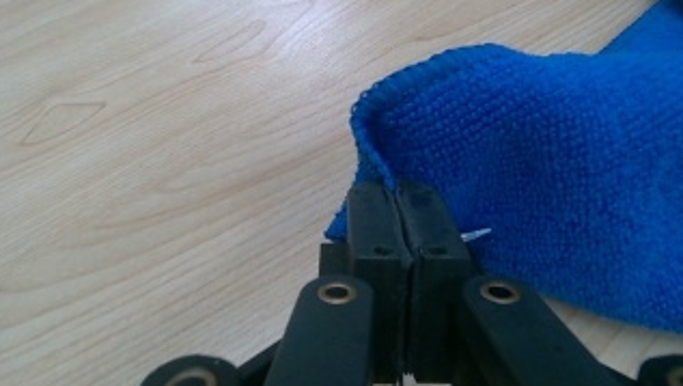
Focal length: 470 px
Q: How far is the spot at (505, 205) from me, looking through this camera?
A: About 4.5 inches.
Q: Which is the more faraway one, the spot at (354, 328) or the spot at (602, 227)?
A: The farther one is the spot at (602, 227).
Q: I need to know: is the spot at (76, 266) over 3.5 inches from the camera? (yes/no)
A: Yes
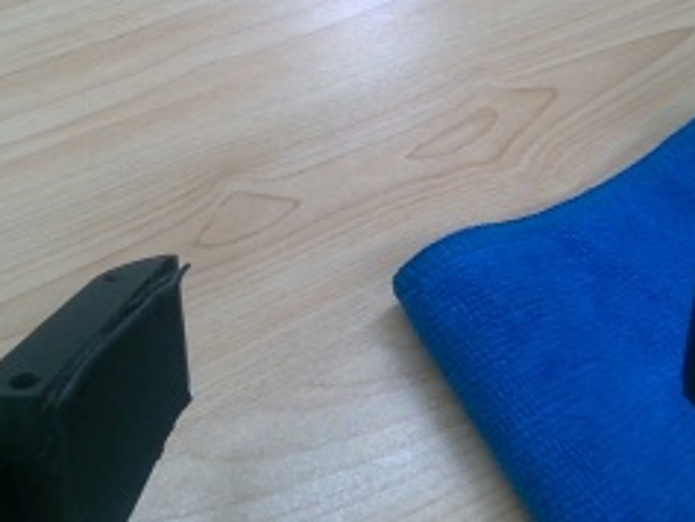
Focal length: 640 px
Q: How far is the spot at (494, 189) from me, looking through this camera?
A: About 7.5 inches.
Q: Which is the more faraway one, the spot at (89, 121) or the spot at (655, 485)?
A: The farther one is the spot at (89, 121).
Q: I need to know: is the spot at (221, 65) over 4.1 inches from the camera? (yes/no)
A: Yes
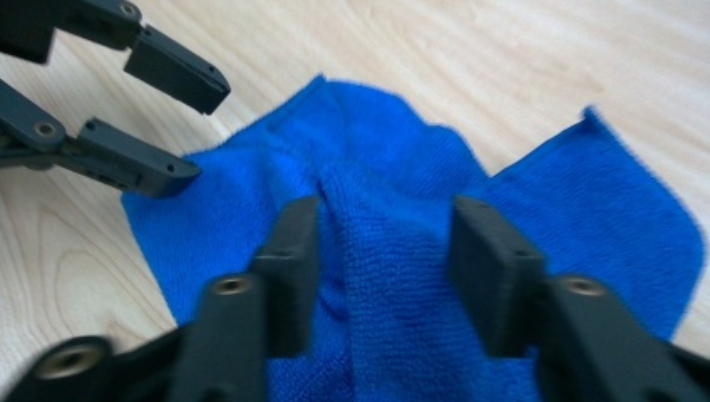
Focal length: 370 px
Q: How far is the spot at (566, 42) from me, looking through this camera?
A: About 9.9 inches.
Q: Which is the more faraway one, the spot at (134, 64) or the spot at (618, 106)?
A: The farther one is the spot at (618, 106).
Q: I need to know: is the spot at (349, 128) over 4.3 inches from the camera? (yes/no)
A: Yes
